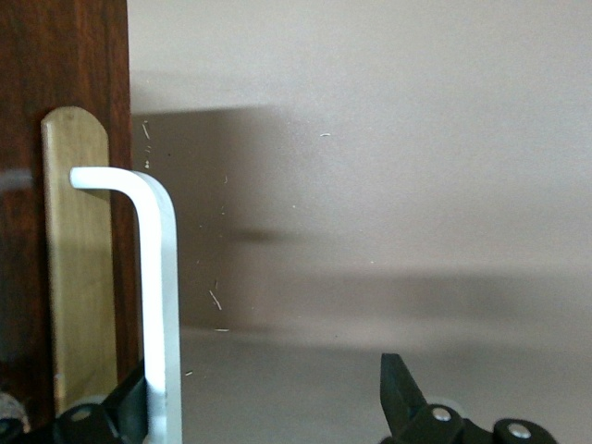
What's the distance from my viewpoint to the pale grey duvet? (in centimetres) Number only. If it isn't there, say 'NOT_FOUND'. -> NOT_FOUND
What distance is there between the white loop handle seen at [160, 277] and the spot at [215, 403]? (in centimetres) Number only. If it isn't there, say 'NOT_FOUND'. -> 21.2
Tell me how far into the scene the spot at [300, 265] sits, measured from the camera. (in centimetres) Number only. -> 26.5
